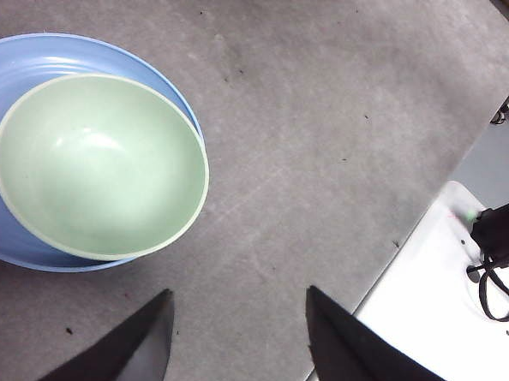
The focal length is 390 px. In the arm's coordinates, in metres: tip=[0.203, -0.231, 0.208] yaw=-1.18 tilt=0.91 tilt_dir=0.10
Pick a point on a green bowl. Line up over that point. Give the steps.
Green bowl: at (100, 164)
Spot straight below the gripper: (153, 366)
Offset right in the picture ~ -0.058 m
Offset up in the picture ~ 0.131 m
Picture right, in the arm's axes = (cos(yaw), sin(yaw)) = (cos(-1.18), sin(-1.18)) = (0.381, -0.925)
Picture up, in the arm's axes = (-sin(yaw), cos(yaw)) = (0.925, 0.381)
Move = offset right * picture right + offset up * picture up = -0.058 * (0.381, -0.925) + 0.131 * (0.925, 0.381) = (0.099, 0.104) m
Target = tip + move = (0.203, -0.231) + (0.099, 0.104) = (0.302, -0.127) m
Length of the move = sqrt(0.099**2 + 0.104**2) = 0.144 m
Lined up to begin with (within 0.02 m)? 0.144 >= 0.02, so no
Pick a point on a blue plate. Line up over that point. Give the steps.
Blue plate: at (3, 68)
Spot straight below the gripper: (153, 366)
Offset right in the picture ~ -0.131 m
Offset up in the picture ~ 0.181 m
Picture right, in the arm's axes = (cos(yaw), sin(yaw)) = (cos(-1.18), sin(-1.18)) = (0.381, -0.925)
Picture up, in the arm's axes = (-sin(yaw), cos(yaw)) = (0.925, 0.381)
Move = offset right * picture right + offset up * picture up = -0.131 * (0.381, -0.925) + 0.181 * (0.925, 0.381) = (0.118, 0.190) m
Target = tip + move = (0.203, -0.231) + (0.118, 0.190) = (0.321, -0.041) m
Length of the move = sqrt(0.118**2 + 0.190**2) = 0.224 m
Lined up to begin with (within 0.02 m)? 0.224 >= 0.02, so no
